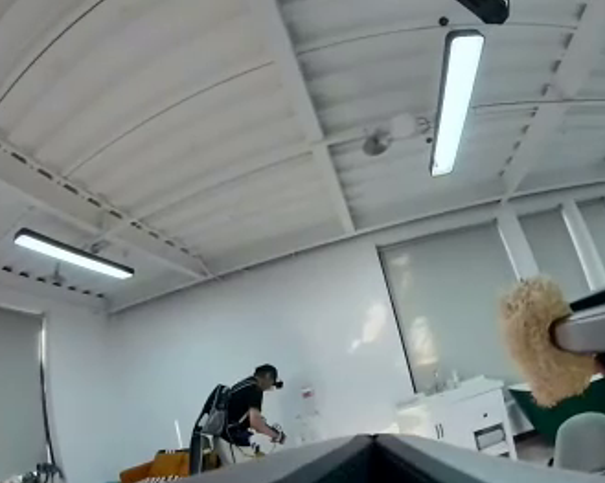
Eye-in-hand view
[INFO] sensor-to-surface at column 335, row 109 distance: 174 centimetres
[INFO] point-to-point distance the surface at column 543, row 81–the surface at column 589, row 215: 213 centimetres
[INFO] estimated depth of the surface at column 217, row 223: 269 centimetres
